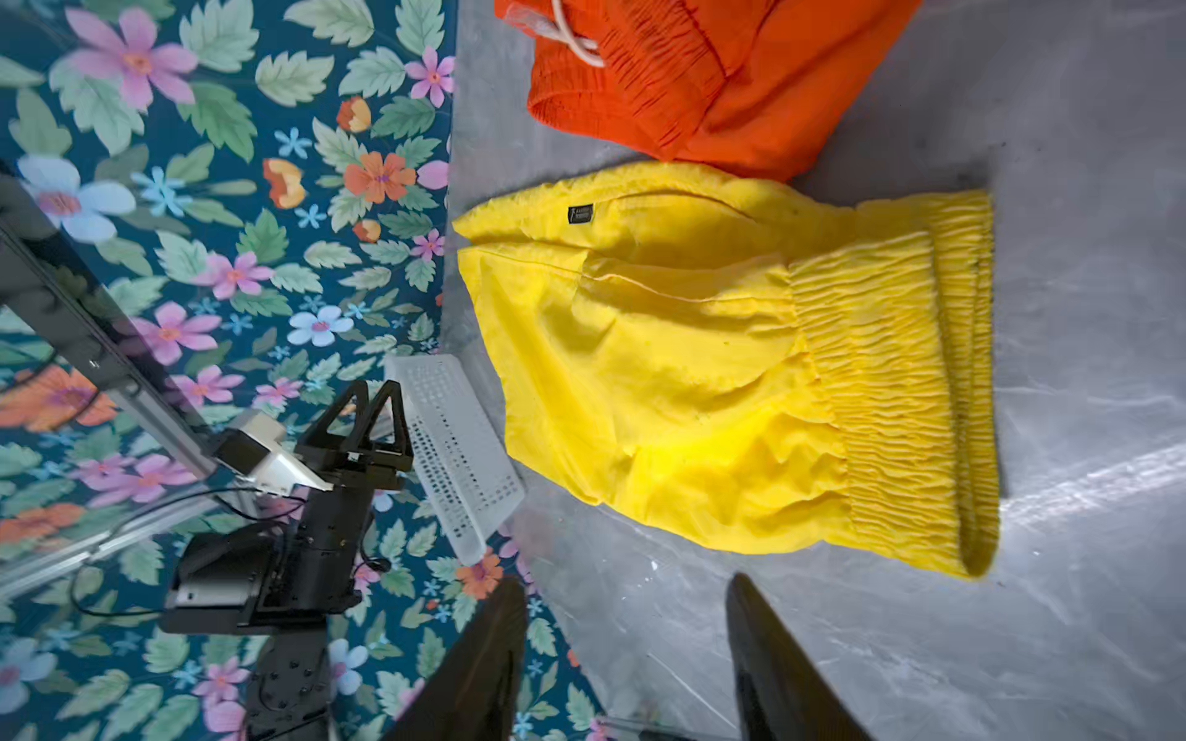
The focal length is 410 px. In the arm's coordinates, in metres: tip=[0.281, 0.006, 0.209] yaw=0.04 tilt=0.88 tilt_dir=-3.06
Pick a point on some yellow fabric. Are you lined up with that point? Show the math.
Yellow fabric: at (739, 343)
Going straight down, the gripper lands at: (616, 594)
Error right in the picture ≈ -0.056 m (measured parallel to the ground, though from here the point appears right of the landing spot)
Error up in the picture ≈ -0.003 m
Picture right, in the arm's axes = (cos(yaw), sin(yaw)) = (cos(0.04), sin(0.04)) = (0.999, 0.040)
Picture up, in the arm's axes = (-sin(yaw), cos(yaw)) = (-0.040, 0.999)
Move = error right · picture right + error up · picture up = -0.056 · (0.999, 0.040) + (-0.003) · (-0.040, 0.999) = (-0.056, -0.005) m
Goal = tip + move = (0.281, 0.006) + (-0.056, -0.005) = (0.225, 0.001) m
Length of the move = √((-0.056)² + (-0.005)²) = 0.056 m
Lined up (within 0.02 m)? 0.056 ≥ 0.02, so no
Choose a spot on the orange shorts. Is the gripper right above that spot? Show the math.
Orange shorts: at (731, 83)
Going straight down, the gripper lands at: (616, 594)
Error right in the picture ≈ -0.116 m (measured parallel to the ground, though from here the point appears right of the landing spot)
Error up in the picture ≈ 0.105 m
Picture right, in the arm's axes = (cos(yaw), sin(yaw)) = (cos(0.04), sin(0.04)) = (0.999, 0.040)
Picture up, in the arm's axes = (-sin(yaw), cos(yaw)) = (-0.040, 0.999)
Move = error right · picture right + error up · picture up = -0.116 · (0.999, 0.040) + 0.105 · (-0.040, 0.999) = (-0.120, 0.100) m
Goal = tip + move = (0.281, 0.006) + (-0.120, 0.100) = (0.161, 0.106) m
Length of the move = √((-0.120)² + 0.100²) = 0.156 m
Lined up (within 0.02 m)? 0.156 ≥ 0.02, so no
